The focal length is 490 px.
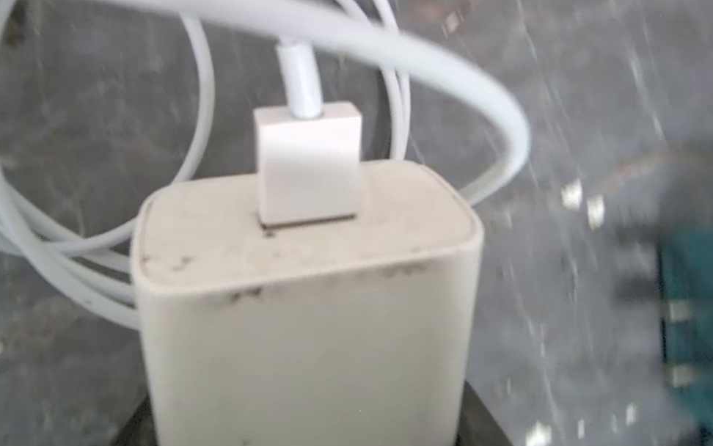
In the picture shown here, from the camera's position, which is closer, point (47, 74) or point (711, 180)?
point (47, 74)

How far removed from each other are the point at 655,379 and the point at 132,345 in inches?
4.88

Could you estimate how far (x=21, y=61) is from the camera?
87 millimetres

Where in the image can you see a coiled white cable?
(67,61)

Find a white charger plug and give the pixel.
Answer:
(304,327)

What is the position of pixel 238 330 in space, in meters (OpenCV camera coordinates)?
(-0.014, 0.011, 0.059)

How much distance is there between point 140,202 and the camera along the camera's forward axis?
9.6cm

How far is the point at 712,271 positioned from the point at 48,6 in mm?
153

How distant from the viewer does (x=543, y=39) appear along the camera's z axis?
120mm

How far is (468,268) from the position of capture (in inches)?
2.60

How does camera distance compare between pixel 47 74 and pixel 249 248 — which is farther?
pixel 47 74

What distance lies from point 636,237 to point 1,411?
144 millimetres

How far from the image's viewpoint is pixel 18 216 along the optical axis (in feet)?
0.294

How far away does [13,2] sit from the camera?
0.085m

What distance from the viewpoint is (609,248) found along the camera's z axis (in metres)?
0.130

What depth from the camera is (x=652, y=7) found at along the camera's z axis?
0.129 m

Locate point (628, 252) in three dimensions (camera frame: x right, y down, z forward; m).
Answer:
(0.067, 0.006, 0.132)

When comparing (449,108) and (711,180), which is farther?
(711,180)

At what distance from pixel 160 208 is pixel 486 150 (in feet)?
0.258
